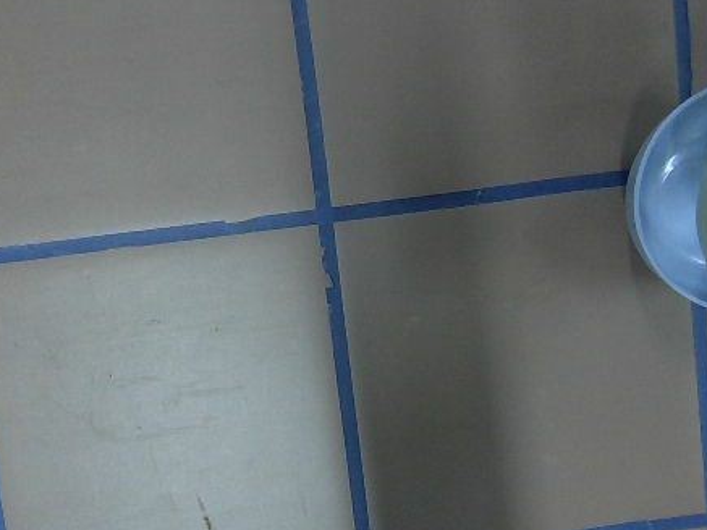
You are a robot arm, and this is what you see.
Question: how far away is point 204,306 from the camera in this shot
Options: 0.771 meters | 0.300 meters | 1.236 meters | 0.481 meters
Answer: 0.481 meters

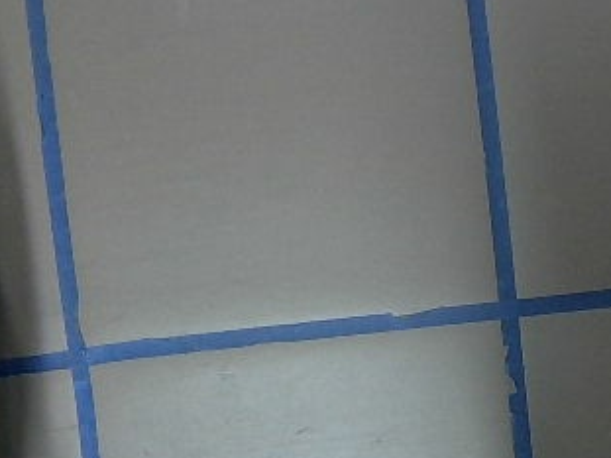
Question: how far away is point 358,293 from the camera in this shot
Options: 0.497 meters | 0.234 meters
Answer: 0.497 meters

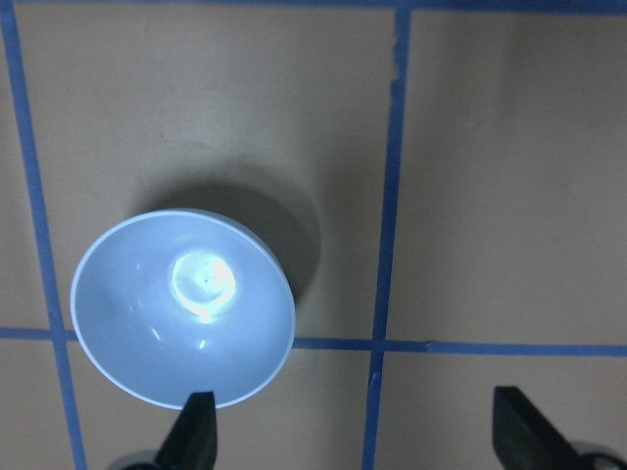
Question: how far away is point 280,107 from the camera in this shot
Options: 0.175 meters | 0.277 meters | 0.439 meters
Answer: 0.277 meters

